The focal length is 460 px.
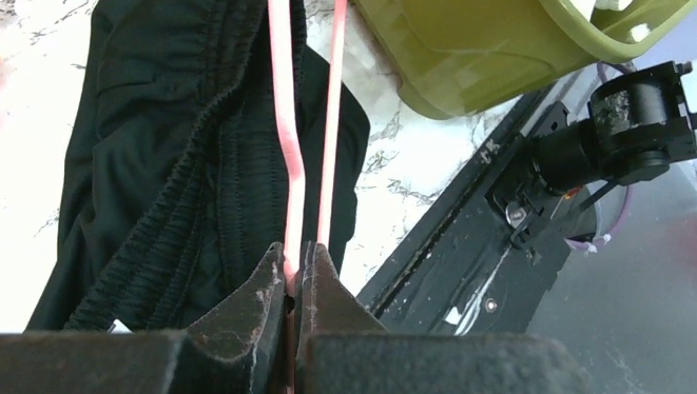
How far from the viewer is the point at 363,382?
0.104 feet

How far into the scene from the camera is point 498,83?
36.6cm

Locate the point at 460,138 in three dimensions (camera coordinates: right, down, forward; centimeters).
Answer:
(11.0, -5.8, 45.8)

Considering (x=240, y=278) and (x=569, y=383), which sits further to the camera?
(x=240, y=278)

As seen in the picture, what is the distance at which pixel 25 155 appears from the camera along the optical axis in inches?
9.92

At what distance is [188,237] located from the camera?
9.16 inches

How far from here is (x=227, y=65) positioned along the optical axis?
24.8 cm

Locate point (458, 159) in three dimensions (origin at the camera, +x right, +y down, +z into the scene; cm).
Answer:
(10.5, -3.6, 44.7)

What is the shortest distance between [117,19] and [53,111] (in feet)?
0.24

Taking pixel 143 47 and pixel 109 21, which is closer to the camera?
pixel 143 47

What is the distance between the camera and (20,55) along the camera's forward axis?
0.26 m

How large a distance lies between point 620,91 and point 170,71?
0.37 m

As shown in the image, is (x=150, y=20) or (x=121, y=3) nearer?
(x=150, y=20)

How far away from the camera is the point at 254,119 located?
10.22 inches

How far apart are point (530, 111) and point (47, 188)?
0.49 metres

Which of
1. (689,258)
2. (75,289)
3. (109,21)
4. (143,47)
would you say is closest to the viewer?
(75,289)

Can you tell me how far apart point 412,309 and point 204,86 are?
0.23 metres

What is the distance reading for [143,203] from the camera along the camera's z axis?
0.784ft

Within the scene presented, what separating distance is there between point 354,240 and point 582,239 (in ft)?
0.97

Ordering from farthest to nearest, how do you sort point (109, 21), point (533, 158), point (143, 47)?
point (533, 158)
point (109, 21)
point (143, 47)

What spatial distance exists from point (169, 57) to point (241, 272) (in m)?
0.13

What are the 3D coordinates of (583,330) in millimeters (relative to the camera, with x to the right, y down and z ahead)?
(237, 135, 472)

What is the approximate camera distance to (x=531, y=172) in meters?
0.49
